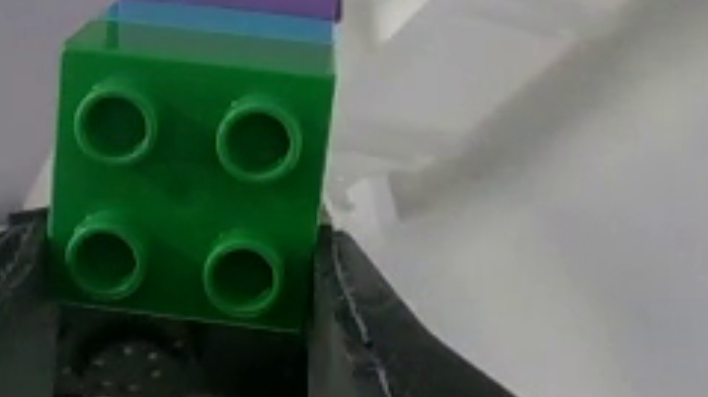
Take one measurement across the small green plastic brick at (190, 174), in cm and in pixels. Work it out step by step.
Physical size: about 3.1 cm
Edge pixels: (57, 159), (322, 189)
Apparent size = sqrt((322 - 57)^2 + (189 - 159)^2) = 267 px
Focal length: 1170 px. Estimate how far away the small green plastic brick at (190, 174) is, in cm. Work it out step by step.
Depth = focal length * physical size / apparent size = 1170 * 3.1 / 267 = 13.6 cm
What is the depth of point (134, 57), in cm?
13.1
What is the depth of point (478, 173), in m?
0.498
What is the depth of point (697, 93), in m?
0.411
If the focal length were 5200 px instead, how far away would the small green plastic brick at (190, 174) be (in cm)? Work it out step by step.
Depth = focal length * physical size / apparent size = 5200 * 3.1 / 267 = 60.4 cm
